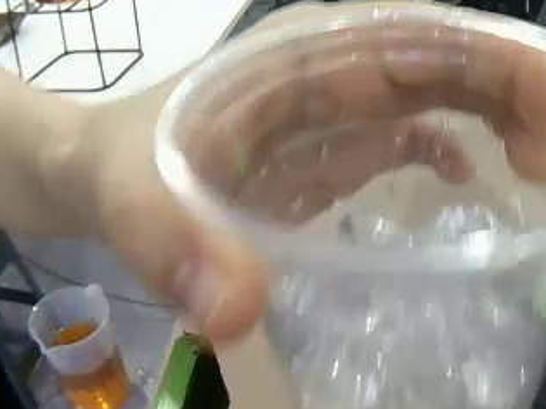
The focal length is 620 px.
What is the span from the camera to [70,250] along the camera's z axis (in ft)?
6.410

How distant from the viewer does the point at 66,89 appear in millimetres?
814

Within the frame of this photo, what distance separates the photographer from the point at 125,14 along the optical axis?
1.052 meters

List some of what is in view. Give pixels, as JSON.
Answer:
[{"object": "cup", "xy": [409, 245]}]

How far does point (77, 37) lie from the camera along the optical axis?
3.225ft

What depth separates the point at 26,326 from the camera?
1695mm

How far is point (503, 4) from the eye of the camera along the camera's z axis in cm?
42.6

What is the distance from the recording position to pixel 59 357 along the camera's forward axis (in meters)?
1.270

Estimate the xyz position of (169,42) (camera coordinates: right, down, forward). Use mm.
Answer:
(-166, -247, 941)

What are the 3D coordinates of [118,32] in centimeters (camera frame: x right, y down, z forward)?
(-25.9, -27.6, 98.2)

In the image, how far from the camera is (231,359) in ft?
1.430
